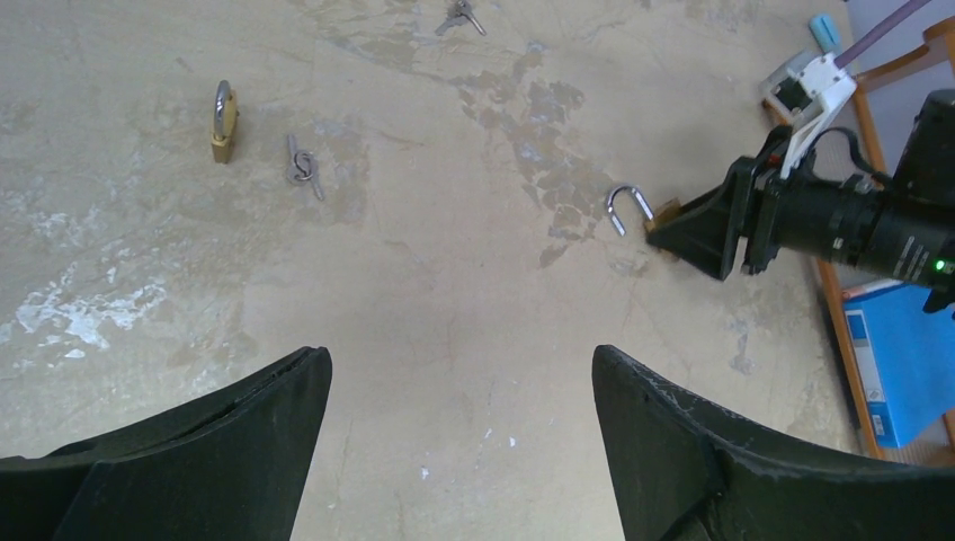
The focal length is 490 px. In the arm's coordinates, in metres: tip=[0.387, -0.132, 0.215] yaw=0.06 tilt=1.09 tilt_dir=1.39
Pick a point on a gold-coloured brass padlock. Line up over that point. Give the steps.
Gold-coloured brass padlock: pixel (226, 109)
Spot straight below the gripper: (344, 367)
Offset right in the picture ≈ -0.085 m
Offset up in the picture ≈ 0.141 m
Picture right, in the arm's axes = (cos(yaw), sin(yaw)) = (cos(0.06), sin(0.06)) = (0.998, 0.060)
Picture up, in the arm's axes = (-sin(yaw), cos(yaw)) = (-0.060, 0.998)
Move = offset right × picture right + offset up × picture up = -0.085 × (0.998, 0.060) + 0.141 × (-0.060, 0.998) = (-0.093, 0.136) m
Target = tip + move = (0.387, -0.132) + (-0.093, 0.136) = (0.294, 0.004) m
Distance to move = √((-0.093)² + 0.136²) = 0.165 m
Already lined up (within 0.02 m)? 0.165 ≥ 0.02, so no
